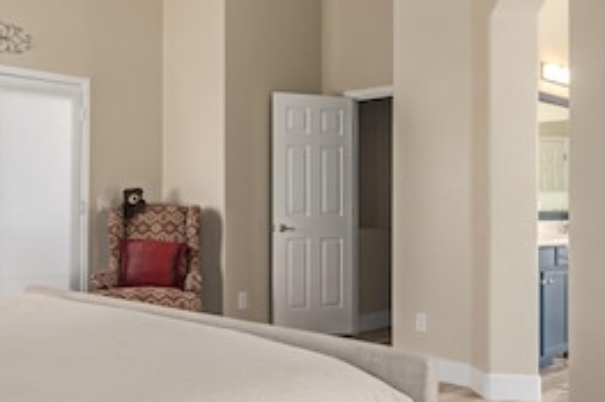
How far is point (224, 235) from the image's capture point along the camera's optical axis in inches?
204

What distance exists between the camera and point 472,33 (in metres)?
4.75

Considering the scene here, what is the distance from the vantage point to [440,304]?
485 centimetres

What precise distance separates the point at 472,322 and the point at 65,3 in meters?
3.37

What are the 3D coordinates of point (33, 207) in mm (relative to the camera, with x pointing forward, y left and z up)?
(4529, 1785, -44)

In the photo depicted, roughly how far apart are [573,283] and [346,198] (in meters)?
2.79

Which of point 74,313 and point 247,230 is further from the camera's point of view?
point 247,230

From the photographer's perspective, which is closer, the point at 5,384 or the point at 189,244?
the point at 5,384

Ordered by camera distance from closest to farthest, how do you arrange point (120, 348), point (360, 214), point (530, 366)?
point (120, 348)
point (530, 366)
point (360, 214)

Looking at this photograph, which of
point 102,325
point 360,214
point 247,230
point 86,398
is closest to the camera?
point 86,398

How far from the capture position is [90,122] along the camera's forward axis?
4.87 metres

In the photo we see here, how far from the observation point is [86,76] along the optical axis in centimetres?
485

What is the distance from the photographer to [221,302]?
5230mm

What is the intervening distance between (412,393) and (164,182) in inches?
155

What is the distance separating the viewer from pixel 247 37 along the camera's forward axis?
543 cm

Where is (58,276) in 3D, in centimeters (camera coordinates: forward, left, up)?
(466, 166, -52)

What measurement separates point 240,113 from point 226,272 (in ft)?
3.86

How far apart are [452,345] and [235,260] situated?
158 cm

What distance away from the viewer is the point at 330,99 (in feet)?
19.8

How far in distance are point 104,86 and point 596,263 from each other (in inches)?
130

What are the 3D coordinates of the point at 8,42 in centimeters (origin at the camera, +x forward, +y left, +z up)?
(438, 189, 102)

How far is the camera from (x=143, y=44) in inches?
208
